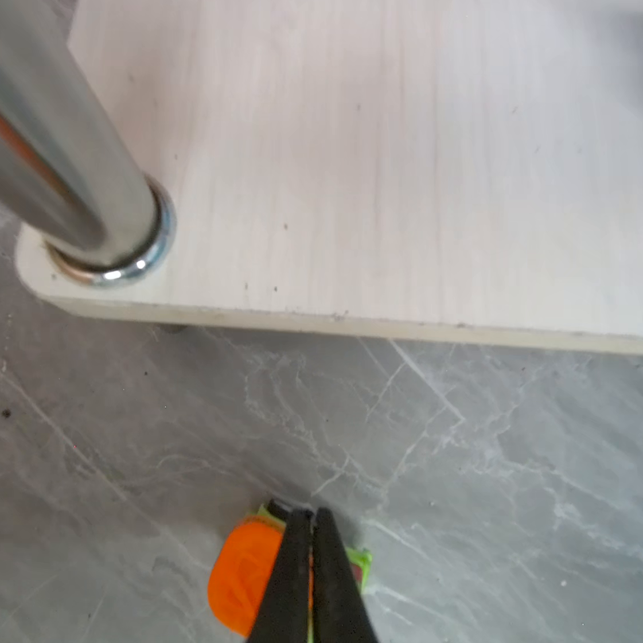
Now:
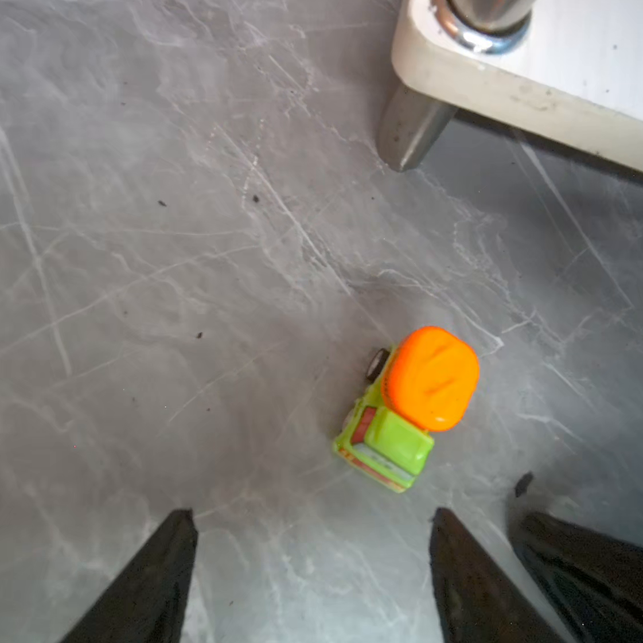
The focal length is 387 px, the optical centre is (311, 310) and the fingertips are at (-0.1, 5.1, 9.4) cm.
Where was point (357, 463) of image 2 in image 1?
out of view
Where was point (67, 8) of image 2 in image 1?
out of view
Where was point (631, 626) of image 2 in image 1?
out of view
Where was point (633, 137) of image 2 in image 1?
[327, 325]
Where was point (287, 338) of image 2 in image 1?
[52, 575]
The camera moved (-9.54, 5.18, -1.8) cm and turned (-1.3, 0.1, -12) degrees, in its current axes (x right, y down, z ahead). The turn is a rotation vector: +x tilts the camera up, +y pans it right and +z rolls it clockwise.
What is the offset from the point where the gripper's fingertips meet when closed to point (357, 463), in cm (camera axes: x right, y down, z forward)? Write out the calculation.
Match in image 1: out of view, so can't triangulate
Depth ≈ 13.8 cm
Right of the camera ≈ 1.6 cm
Down from the camera ≈ 5.1 cm
Offset = (right, down, depth) - fingertips = (1.6, 5.1, 13.8) - (-0.1, 5.1, 9.4) = (1.7, 0.0, 4.4) cm
Would the fingertips close on that exact spot? no
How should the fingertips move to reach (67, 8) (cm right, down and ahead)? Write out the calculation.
Match in image 1: out of view, so can't triangulate
Depth ≈ 16.8 cm
Right of the camera ≈ -10.6 cm
Down from the camera ≈ -12.3 cm
Offset = (right, down, depth) - fingertips = (-10.6, -12.3, 16.8) - (-0.1, 5.1, 9.4) = (-10.5, -17.4, 7.4) cm
Would the fingertips close on that exact spot? no
